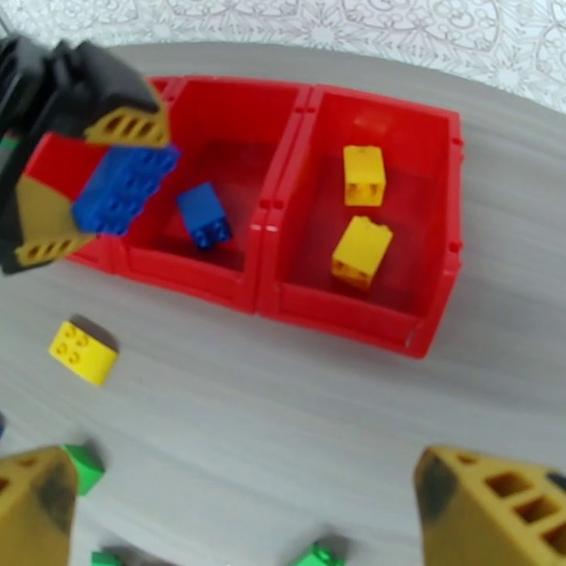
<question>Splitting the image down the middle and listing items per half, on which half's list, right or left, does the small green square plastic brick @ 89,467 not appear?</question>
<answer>right</answer>
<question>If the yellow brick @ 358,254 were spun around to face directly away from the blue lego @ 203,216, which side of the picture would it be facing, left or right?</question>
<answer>right</answer>
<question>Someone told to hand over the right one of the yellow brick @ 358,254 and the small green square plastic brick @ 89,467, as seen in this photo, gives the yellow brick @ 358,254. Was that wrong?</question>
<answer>no</answer>
